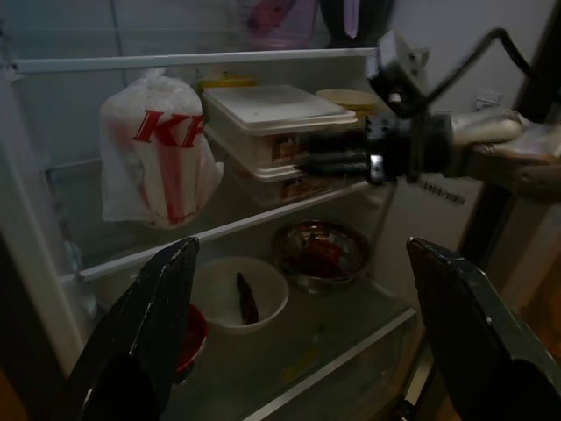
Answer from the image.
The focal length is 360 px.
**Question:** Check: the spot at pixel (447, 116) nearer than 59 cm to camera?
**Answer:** Yes

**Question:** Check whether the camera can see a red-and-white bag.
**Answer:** Yes

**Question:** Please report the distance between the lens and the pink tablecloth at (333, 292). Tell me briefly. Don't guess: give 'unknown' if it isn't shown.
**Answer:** unknown

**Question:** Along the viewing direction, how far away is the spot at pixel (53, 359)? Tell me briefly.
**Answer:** From the lens, the spot at pixel (53, 359) is about 21.4 cm away.

